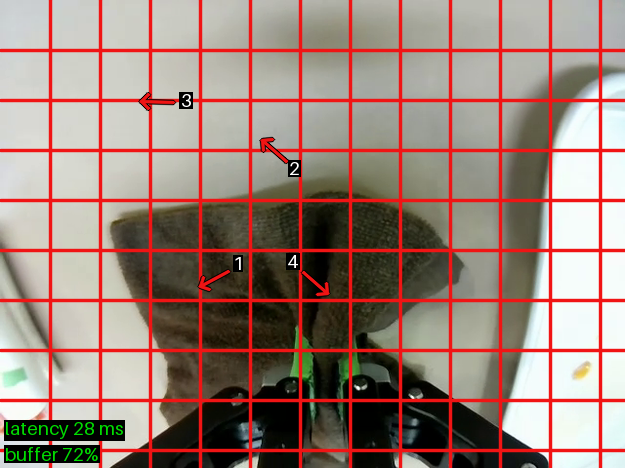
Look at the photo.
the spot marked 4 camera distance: 4.7 inches.
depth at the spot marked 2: 5.2 inches.
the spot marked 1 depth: 5.6 inches.
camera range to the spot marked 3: 5.0 inches.
